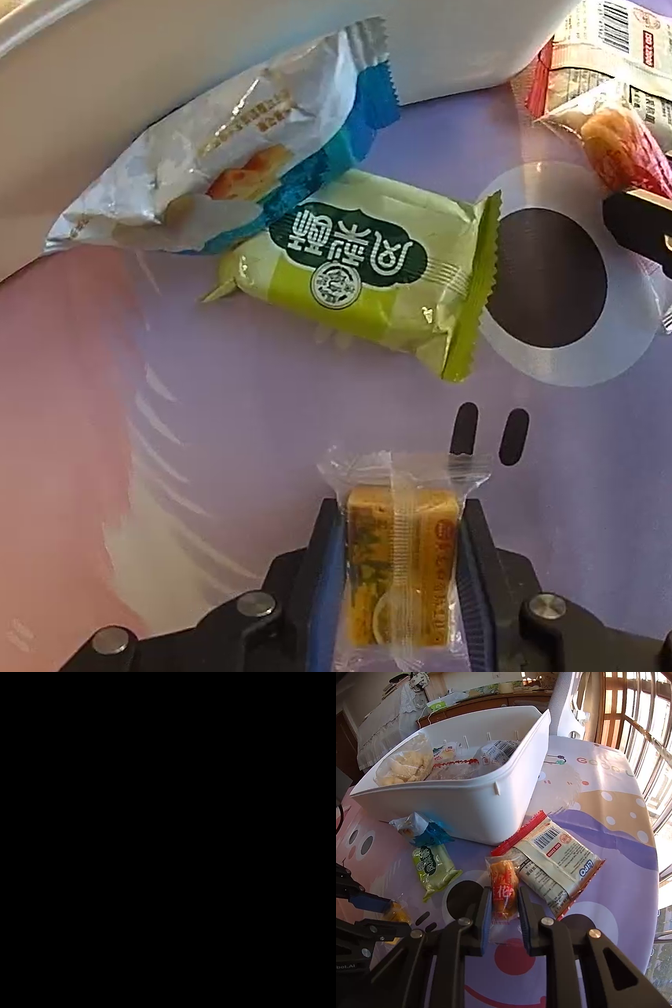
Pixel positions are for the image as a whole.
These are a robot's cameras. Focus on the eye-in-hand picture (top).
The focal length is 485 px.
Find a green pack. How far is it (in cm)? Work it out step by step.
Location: (369, 266)
Edge pixels: (338, 331), (389, 179)
Apparent size = √((389 - 338)² + (331 - 179)²) = 160 px
True size ≈ 3.9 cm
Distance = focal length × true size / apparent size = 485 × 3.9 / 160 = 11.8 cm
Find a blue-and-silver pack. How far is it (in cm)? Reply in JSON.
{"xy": [239, 156], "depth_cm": 7.4}
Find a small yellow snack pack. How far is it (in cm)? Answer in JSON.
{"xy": [400, 572], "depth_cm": 11.4}
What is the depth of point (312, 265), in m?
0.110
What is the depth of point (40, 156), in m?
0.068
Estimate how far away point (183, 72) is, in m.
0.066
